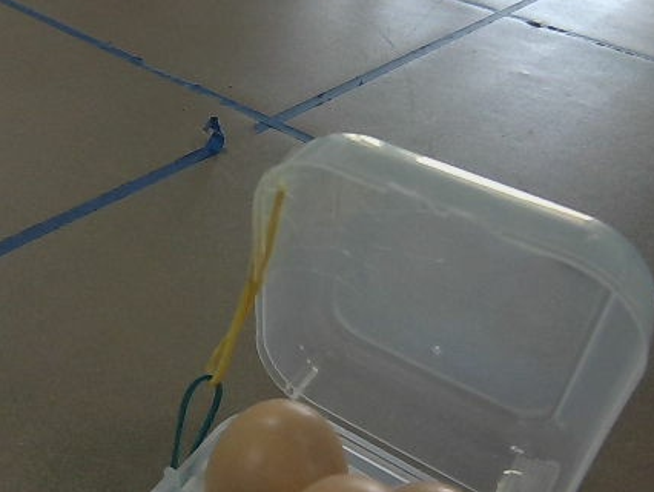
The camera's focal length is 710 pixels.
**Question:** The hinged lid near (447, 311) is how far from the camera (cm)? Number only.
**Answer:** 20.0

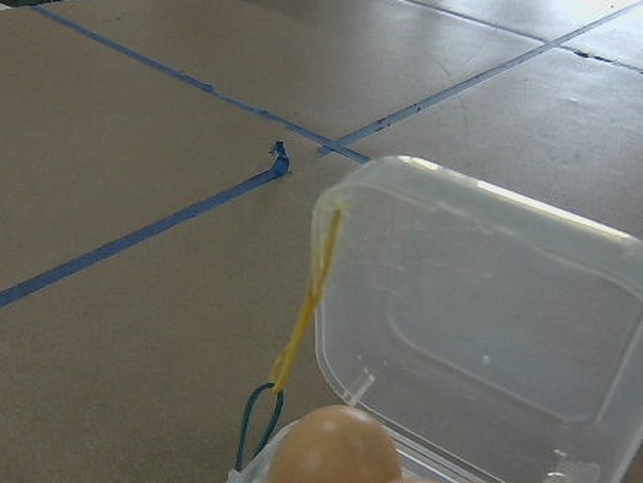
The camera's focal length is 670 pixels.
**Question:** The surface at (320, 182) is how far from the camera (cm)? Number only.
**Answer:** 45.6

